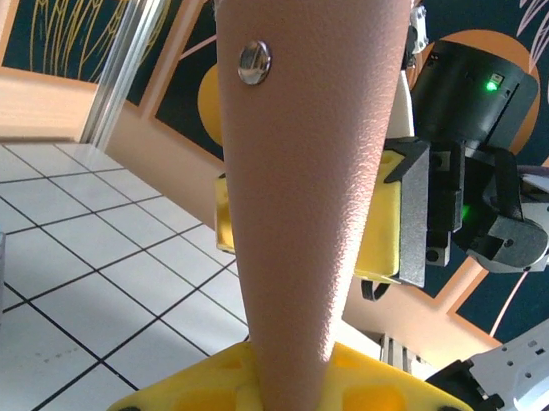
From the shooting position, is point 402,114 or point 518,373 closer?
point 402,114

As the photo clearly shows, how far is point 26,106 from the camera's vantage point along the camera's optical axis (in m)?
0.680

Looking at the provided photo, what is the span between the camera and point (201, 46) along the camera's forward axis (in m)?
0.780

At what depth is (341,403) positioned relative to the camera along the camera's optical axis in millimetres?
64

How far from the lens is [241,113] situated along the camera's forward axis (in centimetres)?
6.0

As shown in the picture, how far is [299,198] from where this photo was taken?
57 millimetres

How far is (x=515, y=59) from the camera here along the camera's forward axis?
62.7cm

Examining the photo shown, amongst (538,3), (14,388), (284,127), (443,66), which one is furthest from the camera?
(538,3)

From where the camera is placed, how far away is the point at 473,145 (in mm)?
247

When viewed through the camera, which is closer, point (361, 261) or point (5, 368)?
point (361, 261)

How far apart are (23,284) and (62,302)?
44mm

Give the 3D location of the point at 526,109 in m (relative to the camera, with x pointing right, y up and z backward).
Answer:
(0.162, 0.062, -0.255)

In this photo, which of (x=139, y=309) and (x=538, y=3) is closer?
(x=139, y=309)

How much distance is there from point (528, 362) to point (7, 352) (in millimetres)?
484

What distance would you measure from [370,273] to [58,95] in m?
0.767

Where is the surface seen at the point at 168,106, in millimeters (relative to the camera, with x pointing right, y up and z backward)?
(-217, 202, -815)

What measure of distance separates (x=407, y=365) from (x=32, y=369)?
58.9 cm

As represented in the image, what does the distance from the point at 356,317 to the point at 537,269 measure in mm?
512

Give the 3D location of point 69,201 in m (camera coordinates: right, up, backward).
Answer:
(-0.310, 0.006, -0.592)

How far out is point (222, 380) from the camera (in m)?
0.071

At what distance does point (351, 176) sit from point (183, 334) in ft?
1.502

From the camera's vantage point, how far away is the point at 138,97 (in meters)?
0.830

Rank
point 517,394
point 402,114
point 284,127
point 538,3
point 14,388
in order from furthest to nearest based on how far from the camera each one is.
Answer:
point 538,3
point 517,394
point 14,388
point 402,114
point 284,127
